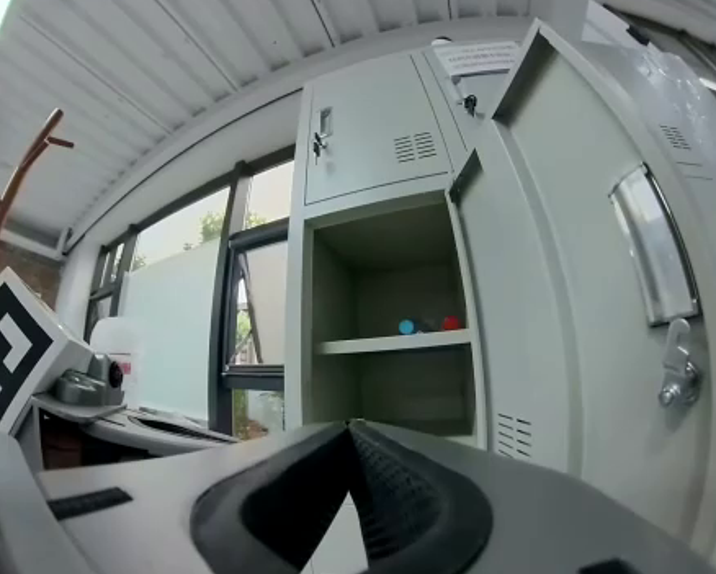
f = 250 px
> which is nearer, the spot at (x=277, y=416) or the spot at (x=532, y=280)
The spot at (x=532, y=280).
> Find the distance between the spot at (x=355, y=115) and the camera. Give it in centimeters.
About 47 cm.
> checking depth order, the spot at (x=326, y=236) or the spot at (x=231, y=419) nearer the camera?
The spot at (x=326, y=236).
